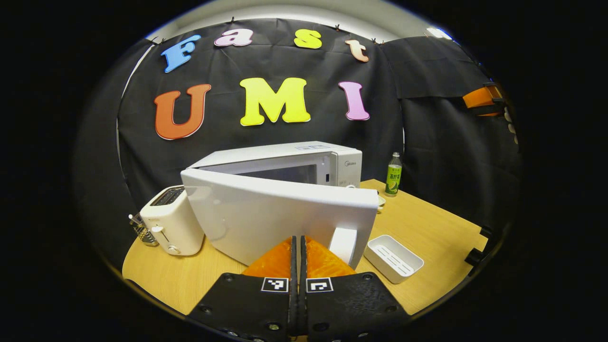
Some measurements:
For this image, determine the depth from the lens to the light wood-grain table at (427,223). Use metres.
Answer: The depth is 0.333 m.
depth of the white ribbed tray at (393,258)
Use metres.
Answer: 0.240 m from the camera.
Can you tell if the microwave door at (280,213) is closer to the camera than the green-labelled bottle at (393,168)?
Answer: yes
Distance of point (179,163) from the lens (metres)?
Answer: 0.495 m, roughly.
